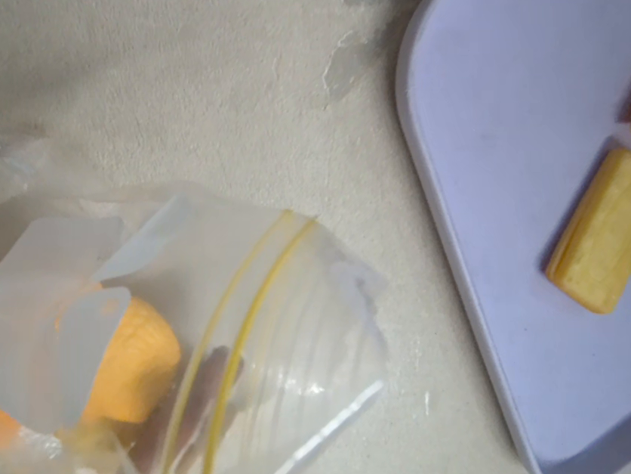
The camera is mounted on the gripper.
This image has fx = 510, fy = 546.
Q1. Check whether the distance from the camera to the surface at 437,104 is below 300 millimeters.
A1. Yes

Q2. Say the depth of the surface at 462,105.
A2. Approx. 209 millimeters

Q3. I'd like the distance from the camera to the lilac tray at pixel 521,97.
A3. Approx. 221 millimeters

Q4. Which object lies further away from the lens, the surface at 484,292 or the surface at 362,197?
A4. The surface at 484,292

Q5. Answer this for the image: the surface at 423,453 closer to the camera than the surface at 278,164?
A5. No

